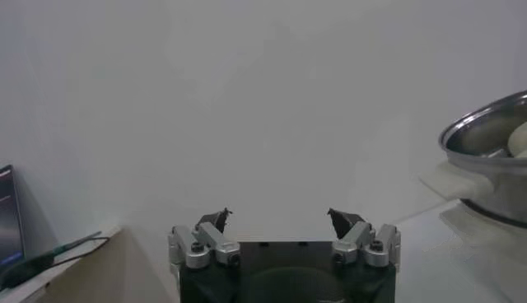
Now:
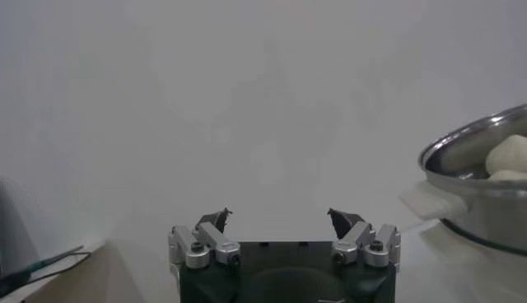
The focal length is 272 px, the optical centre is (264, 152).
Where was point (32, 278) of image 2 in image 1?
[56, 262]
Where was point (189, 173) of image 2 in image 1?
[202, 158]
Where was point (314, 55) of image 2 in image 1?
[327, 35]
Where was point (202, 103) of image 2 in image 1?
[214, 87]
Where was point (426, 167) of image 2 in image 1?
[448, 147]
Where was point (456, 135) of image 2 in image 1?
[478, 114]
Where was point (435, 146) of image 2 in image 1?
[456, 126]
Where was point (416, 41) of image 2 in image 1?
[434, 18]
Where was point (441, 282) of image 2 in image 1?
[458, 264]
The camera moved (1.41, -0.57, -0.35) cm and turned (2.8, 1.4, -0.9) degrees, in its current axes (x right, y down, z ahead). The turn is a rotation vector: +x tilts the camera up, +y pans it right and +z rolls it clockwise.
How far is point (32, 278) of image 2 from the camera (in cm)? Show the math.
In image 1: (56, 262)
Lens distortion: small
Without the rotation = (56, 262) rotated by (-2.8, -1.4, 0.9) degrees = (39, 277)
Disparity in x = 39 - 32 = 7 px, too small to triangulate
Estimated depth ~ 49.8 cm
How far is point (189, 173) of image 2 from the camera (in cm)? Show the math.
In image 1: (202, 158)
Lens distortion: small
Without the rotation = (202, 158) rotated by (-2.8, -1.4, 0.9) degrees = (195, 170)
Disparity in x = 195 - 189 = 6 px, too small to triangulate
Estimated depth ~ 63.5 cm
